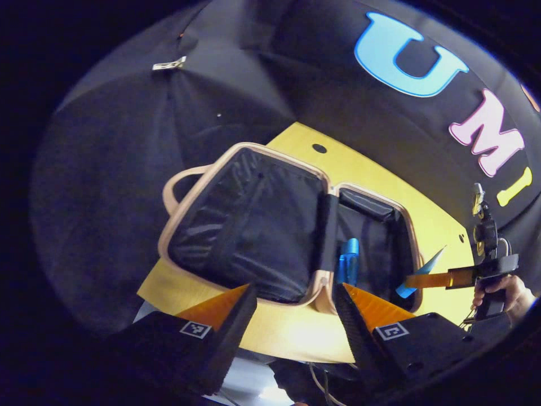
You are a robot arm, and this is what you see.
Point <204, 203> sits 284 mm from the camera.
Of the two, point <386, 209> and point <393, 282>, the one nearest the camera is point <393, 282>.
The distance from the camera to point <161, 120> comes out to 387 mm.
In camera coordinates, point <169, 140> has a depth of 446 mm.
